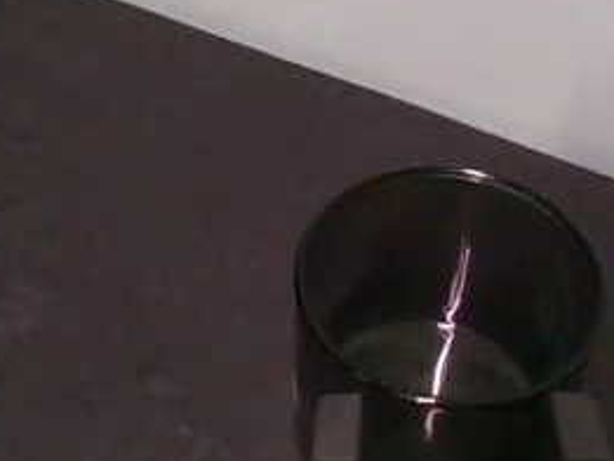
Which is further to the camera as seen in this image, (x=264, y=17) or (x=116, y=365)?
(x=264, y=17)

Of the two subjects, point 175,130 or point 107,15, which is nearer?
point 175,130

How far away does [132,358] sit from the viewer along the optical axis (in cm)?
26.2

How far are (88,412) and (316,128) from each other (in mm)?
132

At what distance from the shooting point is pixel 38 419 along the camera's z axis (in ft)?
0.816

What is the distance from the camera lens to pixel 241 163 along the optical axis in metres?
0.319

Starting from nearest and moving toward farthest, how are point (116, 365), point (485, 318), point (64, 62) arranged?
point (485, 318) → point (116, 365) → point (64, 62)

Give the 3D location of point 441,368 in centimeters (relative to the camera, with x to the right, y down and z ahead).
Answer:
(3.4, 3.4, 23.3)

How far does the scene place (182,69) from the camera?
35.6 centimetres

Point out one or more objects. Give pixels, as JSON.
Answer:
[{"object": "dark glass", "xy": [448, 304]}]

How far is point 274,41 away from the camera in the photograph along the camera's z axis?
36.5 centimetres

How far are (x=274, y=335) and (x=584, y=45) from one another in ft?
0.461

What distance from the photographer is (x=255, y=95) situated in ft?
1.137

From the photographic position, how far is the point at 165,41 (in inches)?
14.59

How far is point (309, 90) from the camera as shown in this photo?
13.79 inches

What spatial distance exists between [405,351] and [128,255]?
0.321ft

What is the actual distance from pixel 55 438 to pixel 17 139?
0.121 metres

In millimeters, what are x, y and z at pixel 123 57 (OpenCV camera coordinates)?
(-70, -67, 362)
